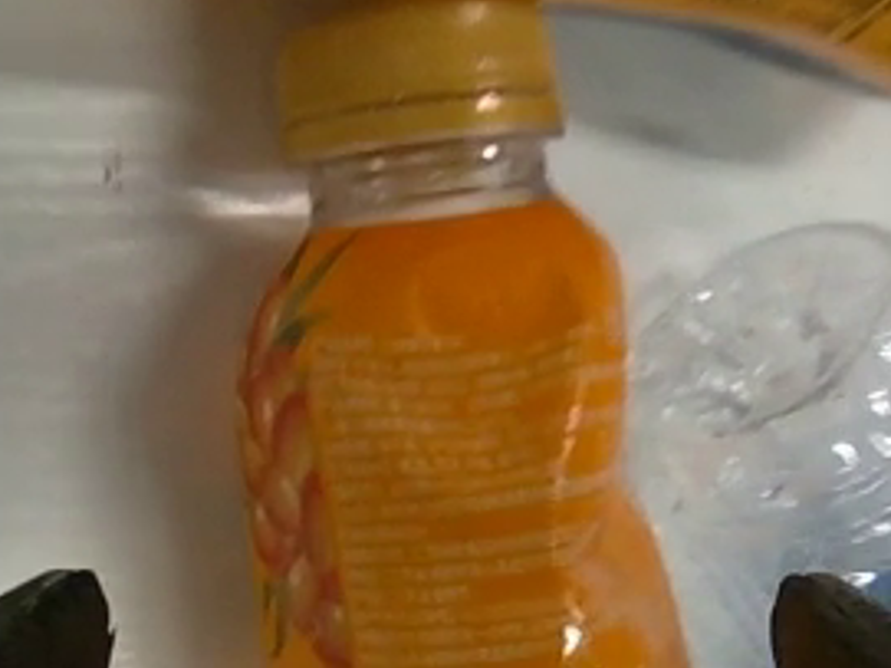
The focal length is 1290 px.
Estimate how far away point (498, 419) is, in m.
0.161
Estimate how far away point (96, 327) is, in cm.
18.0
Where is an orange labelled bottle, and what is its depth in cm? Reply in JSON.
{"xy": [471, 633], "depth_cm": 16.1}
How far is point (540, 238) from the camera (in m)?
0.169
